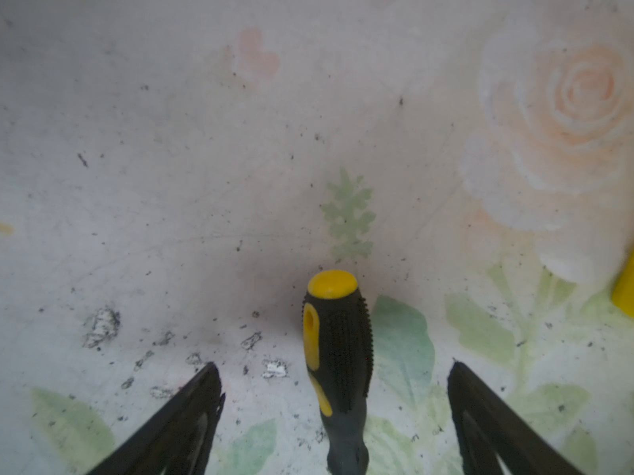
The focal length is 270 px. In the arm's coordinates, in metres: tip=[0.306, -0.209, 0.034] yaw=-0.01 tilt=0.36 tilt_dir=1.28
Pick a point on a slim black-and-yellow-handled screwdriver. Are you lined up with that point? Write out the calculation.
Slim black-and-yellow-handled screwdriver: at (336, 315)
Where the gripper would land: (334, 383)
Error right in the image ≈ 0.001 m
Error up in the image ≈ 0.023 m
Image right, in the arm's axes = (cos(yaw), sin(yaw)) = (cos(-0.01), sin(-0.01)) = (1.000, -0.010)
Image up, in the arm's axes = (-sin(yaw), cos(yaw)) = (0.010, 1.000)
Move = error right · image right + error up · image up = 0.001 · (1.000, -0.010) + 0.023 · (0.010, 1.000) = (0.001, 0.023) m
Target = tip + move = (0.306, -0.209) + (0.001, 0.023) = (0.307, -0.186) m
Length of the move = √(0.001² + 0.023²) = 0.023 m
Lined up (within 0.02 m)? 0.023 ≥ 0.02, so no
